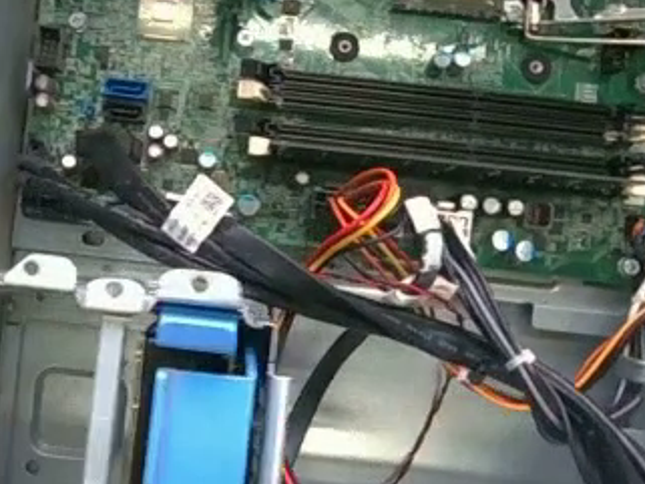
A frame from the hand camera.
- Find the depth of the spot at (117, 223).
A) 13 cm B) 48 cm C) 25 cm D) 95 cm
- C
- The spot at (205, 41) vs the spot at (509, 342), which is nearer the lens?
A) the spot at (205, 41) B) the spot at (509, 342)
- B
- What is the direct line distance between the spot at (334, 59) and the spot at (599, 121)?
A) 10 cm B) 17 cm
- A
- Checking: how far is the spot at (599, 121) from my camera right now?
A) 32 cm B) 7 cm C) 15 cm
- A
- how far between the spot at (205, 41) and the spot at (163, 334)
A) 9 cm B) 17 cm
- B
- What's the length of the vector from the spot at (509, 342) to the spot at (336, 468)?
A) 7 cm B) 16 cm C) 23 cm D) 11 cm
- D
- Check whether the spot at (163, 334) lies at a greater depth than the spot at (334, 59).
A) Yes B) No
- B
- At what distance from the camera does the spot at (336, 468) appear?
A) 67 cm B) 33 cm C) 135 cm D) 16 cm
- B
